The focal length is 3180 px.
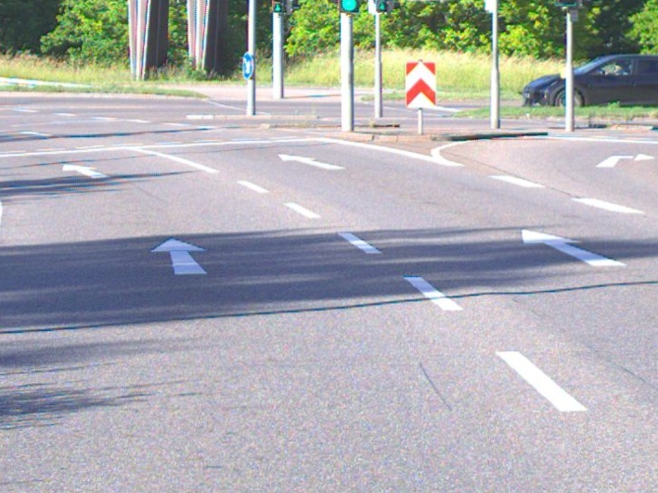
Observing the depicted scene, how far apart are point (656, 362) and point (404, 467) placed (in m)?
4.33

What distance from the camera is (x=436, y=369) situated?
16036mm

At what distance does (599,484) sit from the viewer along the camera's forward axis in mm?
11553

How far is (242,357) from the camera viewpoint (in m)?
16.6

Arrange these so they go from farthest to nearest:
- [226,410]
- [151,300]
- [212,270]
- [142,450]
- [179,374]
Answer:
[212,270]
[151,300]
[179,374]
[226,410]
[142,450]

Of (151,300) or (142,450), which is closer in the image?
(142,450)

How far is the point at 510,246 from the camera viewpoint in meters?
25.8

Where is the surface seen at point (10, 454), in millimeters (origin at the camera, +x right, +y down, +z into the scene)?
(-1263, 823, 12663)

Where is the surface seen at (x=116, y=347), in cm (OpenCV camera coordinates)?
(-116, 55, 1748)

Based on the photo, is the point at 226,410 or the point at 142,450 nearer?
the point at 142,450

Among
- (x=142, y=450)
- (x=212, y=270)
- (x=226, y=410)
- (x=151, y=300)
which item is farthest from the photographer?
(x=212, y=270)

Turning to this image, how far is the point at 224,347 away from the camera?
17.4 meters

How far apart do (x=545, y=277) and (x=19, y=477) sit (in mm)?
10854

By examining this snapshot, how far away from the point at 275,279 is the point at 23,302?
236cm

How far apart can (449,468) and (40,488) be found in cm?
160

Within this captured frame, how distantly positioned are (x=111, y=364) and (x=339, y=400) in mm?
2218

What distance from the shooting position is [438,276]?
2240 centimetres

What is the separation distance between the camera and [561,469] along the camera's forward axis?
11.9m

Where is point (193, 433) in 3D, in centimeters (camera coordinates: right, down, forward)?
(-57, 78, 1331)

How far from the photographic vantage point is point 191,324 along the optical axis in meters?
18.6

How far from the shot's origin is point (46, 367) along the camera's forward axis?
53.5 feet

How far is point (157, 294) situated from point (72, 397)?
21.0 ft
